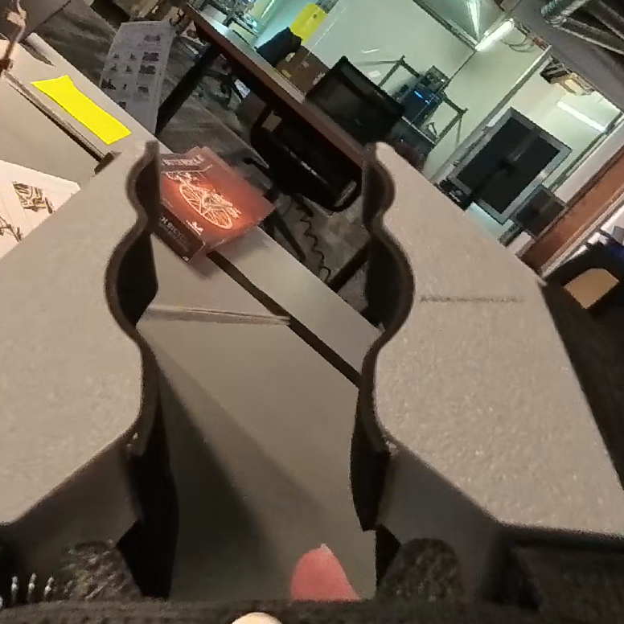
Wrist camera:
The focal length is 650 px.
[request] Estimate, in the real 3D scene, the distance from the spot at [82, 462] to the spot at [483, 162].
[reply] 2171mm
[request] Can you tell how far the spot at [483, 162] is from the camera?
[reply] 2097mm
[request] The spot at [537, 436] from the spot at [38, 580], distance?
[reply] 55mm
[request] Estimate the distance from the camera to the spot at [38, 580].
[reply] 69mm
